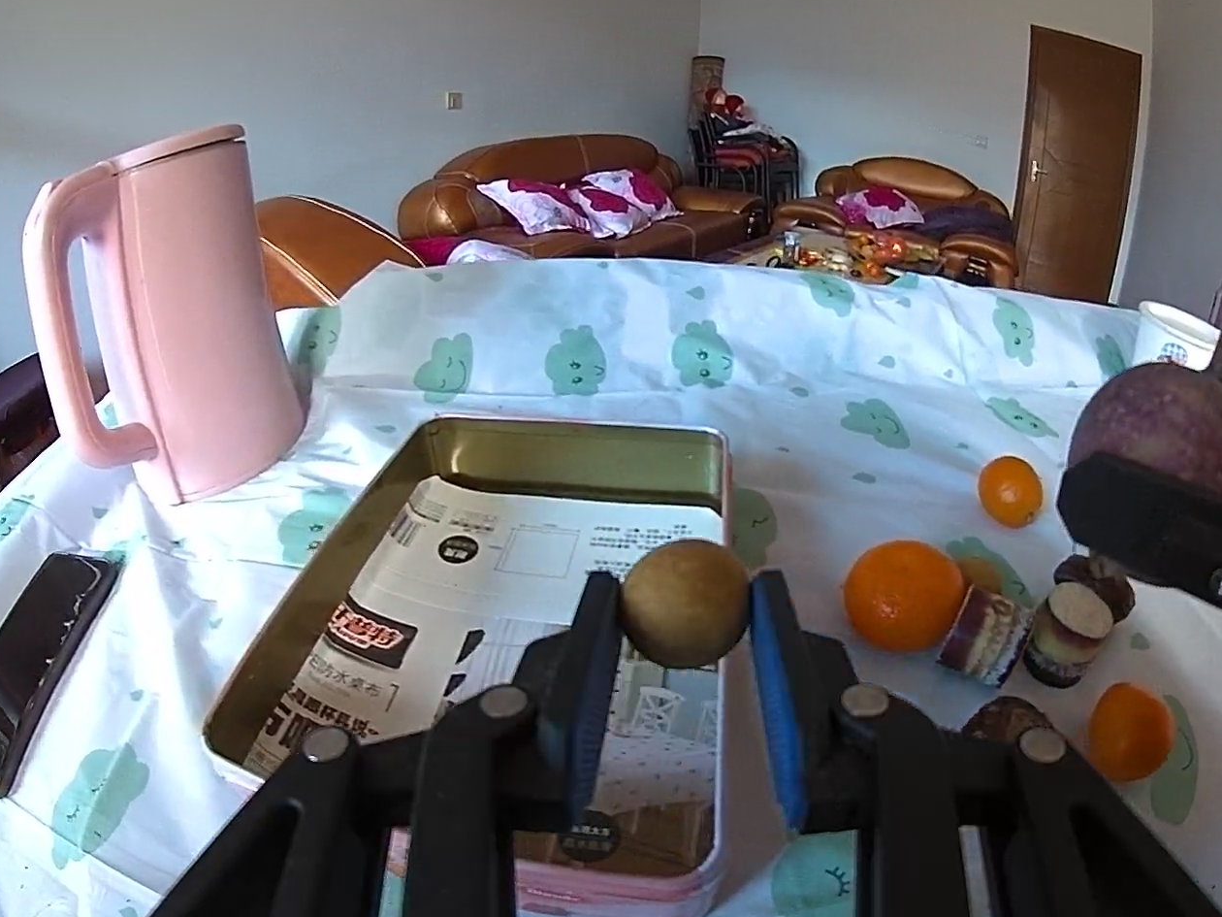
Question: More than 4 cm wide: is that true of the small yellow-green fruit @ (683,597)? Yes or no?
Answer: No

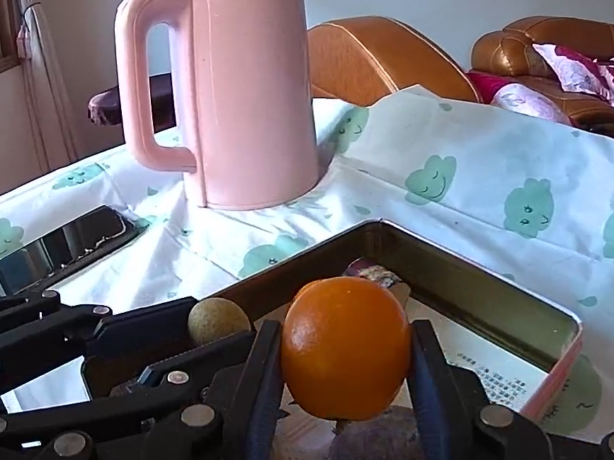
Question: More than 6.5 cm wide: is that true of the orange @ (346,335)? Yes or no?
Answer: No

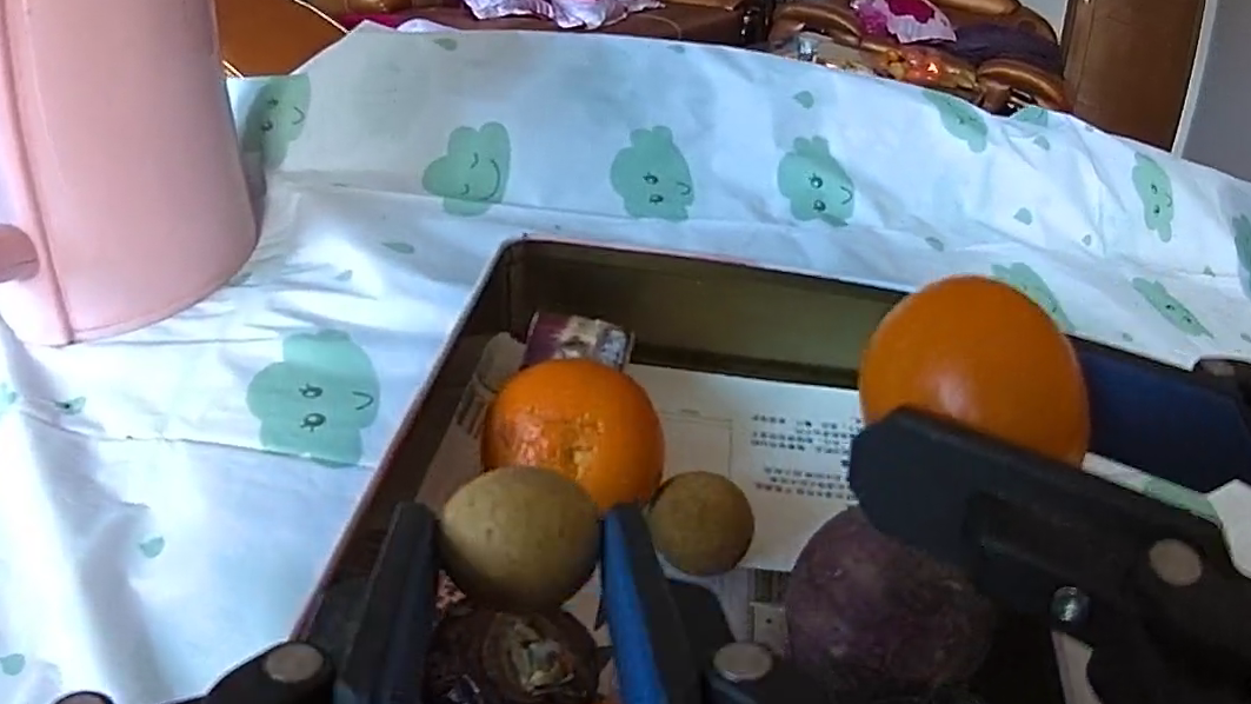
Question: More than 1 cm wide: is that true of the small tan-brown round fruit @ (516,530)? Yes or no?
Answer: Yes

